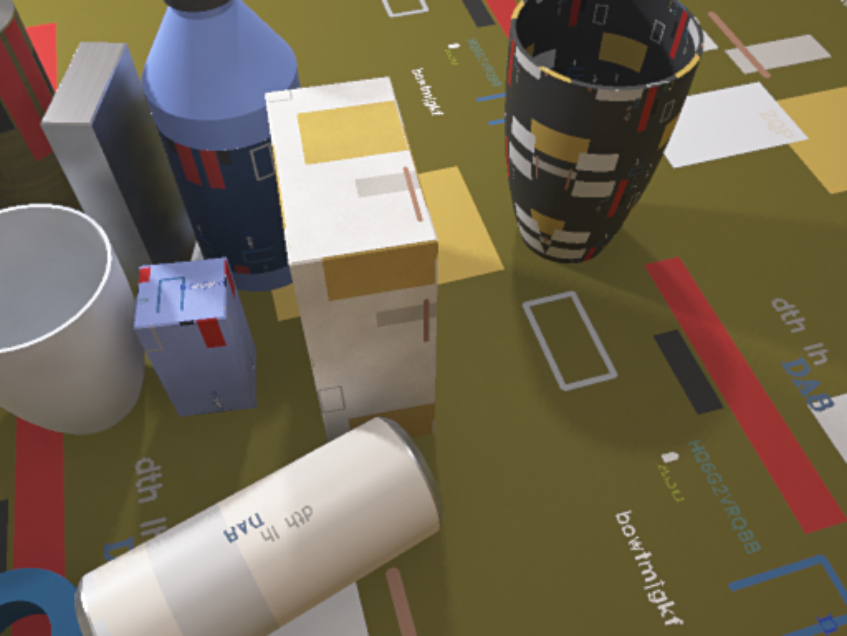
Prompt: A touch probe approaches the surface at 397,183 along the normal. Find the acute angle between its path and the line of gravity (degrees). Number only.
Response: 0

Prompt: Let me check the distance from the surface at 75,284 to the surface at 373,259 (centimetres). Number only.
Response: 18

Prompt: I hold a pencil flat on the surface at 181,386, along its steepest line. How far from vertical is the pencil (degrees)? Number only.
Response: 0

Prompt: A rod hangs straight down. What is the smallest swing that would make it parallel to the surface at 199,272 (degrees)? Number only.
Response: 90

